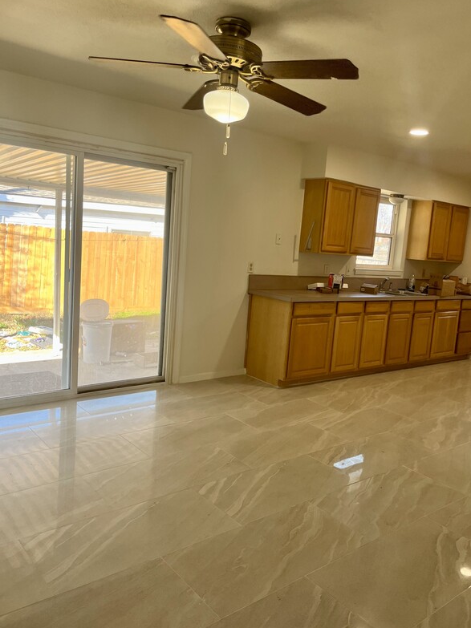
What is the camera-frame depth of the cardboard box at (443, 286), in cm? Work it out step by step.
Opposite edges: (428, 286), (456, 286)
Real size parallel to the image plane ≈ 34.9 cm
Size in pixels = 456 - 428 = 28 px
Focal length ≈ 500 px
Depth = focal length * real size / size in pixels = 500 * 34.9 / 28 = 623.2 cm
